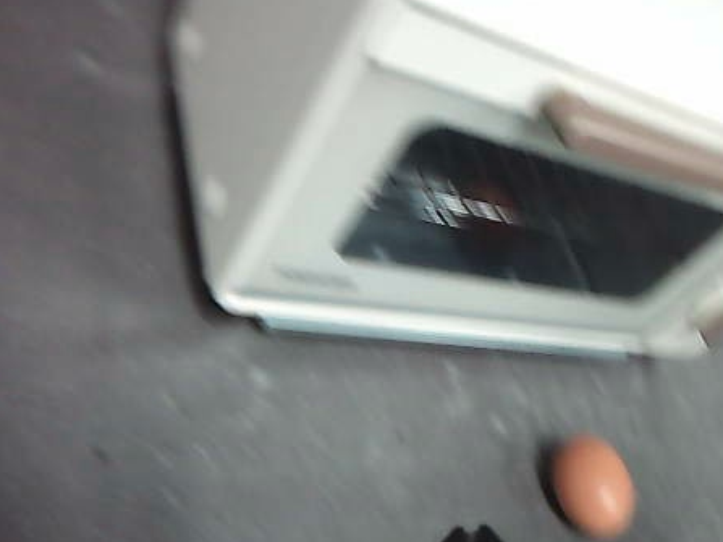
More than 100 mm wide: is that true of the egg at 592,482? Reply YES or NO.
NO.
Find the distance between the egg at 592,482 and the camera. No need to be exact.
419 mm.
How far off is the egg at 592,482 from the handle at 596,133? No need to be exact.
208 mm.
